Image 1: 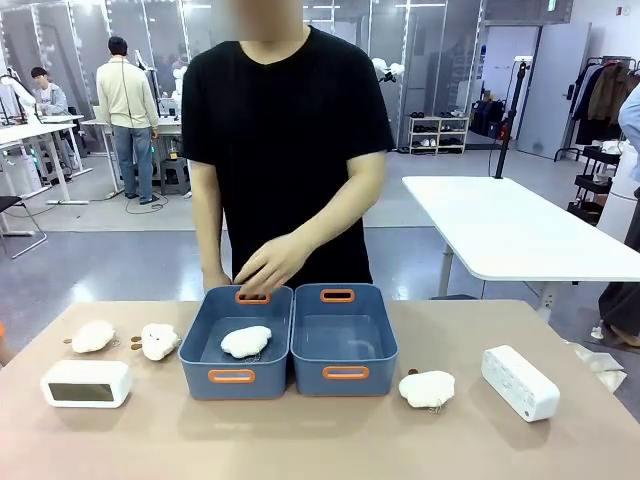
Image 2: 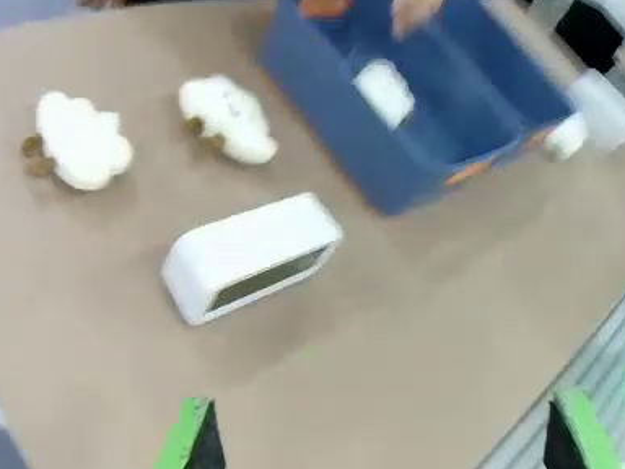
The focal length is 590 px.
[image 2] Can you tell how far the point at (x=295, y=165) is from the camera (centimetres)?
59.3

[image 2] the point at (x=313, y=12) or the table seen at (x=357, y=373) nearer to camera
table seen at (x=357, y=373)

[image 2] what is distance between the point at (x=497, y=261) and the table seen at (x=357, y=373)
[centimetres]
24.7

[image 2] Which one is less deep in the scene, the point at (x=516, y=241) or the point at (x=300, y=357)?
point at (x=300, y=357)

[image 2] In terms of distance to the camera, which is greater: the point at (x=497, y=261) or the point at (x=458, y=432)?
point at (x=497, y=261)

